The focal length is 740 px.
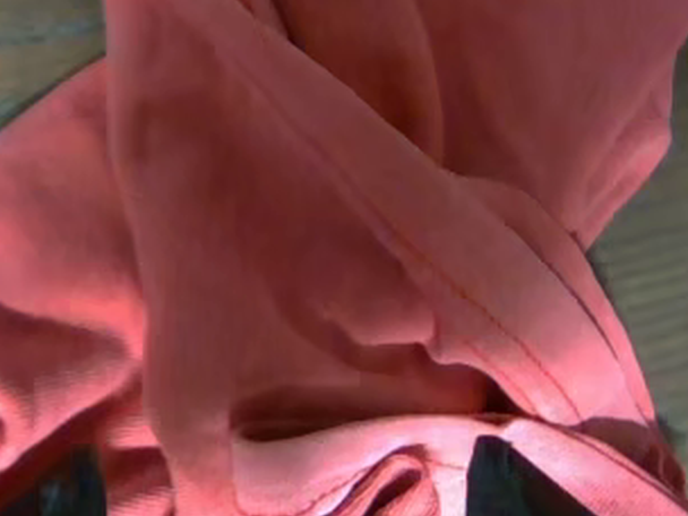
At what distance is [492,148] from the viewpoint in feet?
0.439

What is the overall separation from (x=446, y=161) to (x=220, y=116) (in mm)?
41

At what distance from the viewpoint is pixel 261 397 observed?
118 mm

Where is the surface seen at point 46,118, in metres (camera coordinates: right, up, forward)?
(-0.060, 0.028, 0.143)

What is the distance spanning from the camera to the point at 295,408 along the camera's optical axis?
12.1 centimetres

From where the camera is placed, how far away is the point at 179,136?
0.121 m

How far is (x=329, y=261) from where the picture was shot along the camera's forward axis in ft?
0.411

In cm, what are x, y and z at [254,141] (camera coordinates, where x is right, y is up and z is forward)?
(-1.5, 2.0, 12.2)

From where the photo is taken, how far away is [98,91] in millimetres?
144

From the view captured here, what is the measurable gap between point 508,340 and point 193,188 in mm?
61

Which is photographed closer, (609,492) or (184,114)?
(184,114)

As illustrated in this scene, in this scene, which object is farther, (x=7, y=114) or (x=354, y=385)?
(x=7, y=114)

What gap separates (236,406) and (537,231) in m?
0.059

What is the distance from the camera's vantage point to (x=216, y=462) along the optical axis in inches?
4.46

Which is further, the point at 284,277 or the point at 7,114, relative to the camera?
the point at 7,114

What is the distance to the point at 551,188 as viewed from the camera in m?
0.134

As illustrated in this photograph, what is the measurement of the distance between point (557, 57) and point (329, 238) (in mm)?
53

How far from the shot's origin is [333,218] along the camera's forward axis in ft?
0.409

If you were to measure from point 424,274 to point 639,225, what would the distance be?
6.4 centimetres

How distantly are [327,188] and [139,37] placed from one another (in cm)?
4.2

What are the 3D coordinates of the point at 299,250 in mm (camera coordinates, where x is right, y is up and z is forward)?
(-8, 1, 124)
